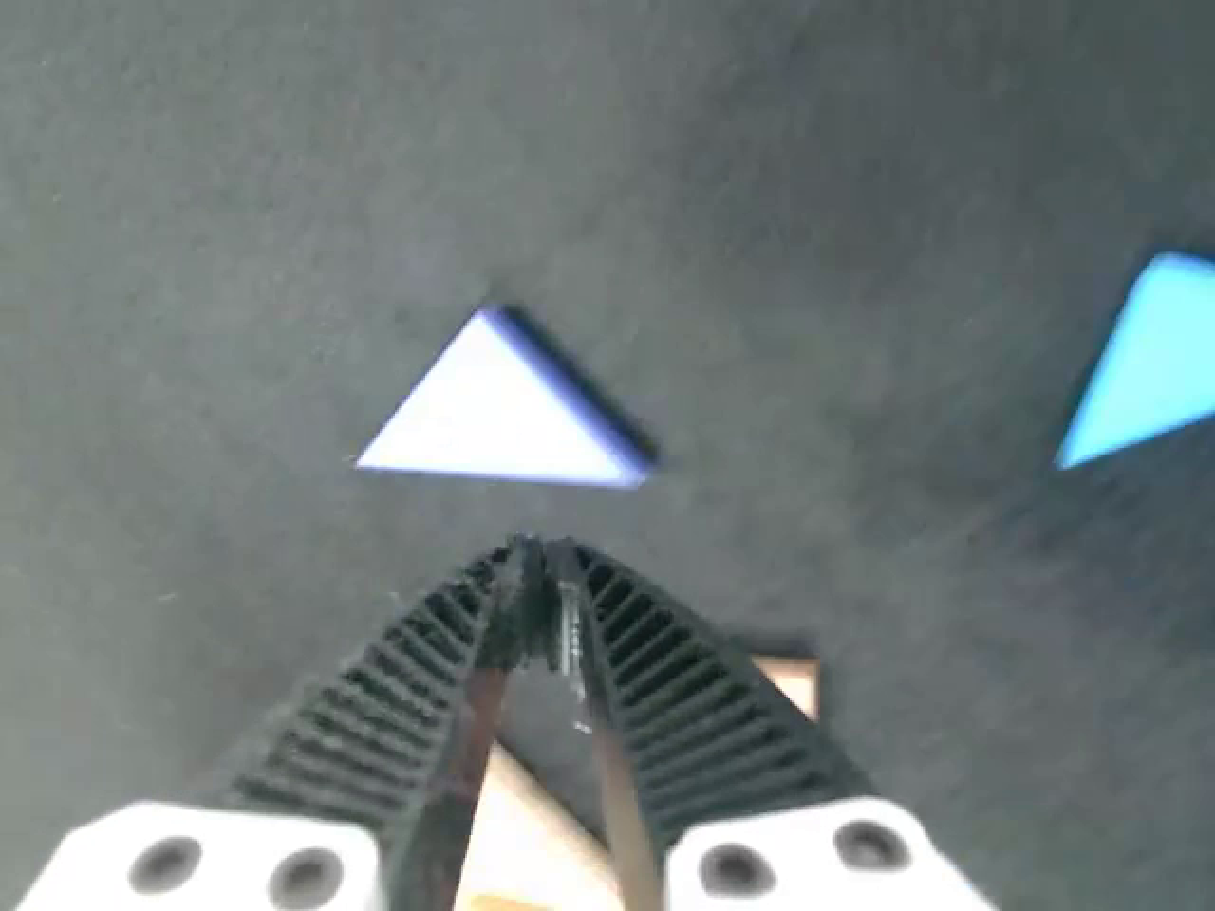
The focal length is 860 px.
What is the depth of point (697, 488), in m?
0.184
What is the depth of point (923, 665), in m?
0.176
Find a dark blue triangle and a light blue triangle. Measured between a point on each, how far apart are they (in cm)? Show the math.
Dark blue triangle: pixel (504, 409), depth: about 19.0 cm
Light blue triangle: pixel (1149, 361), depth: about 14.2 cm
Difference in the image plane: about 11.1 cm
Depth difference = 19.0 - 14.2 = 4.8 cm
Total distance = sqrt(difference in the image plane^2 + depth difference^2) = sqrt(11.1^2 + 4.8^2) = 12.1 cm
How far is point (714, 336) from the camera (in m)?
0.176
